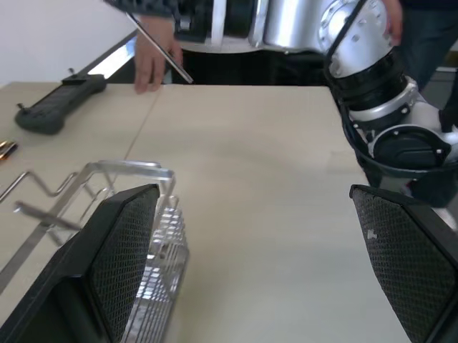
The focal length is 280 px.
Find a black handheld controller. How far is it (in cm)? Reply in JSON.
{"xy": [44, 118], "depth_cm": 53.0}
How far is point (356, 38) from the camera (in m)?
0.232
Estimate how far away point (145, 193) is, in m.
0.090
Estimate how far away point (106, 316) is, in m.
0.063
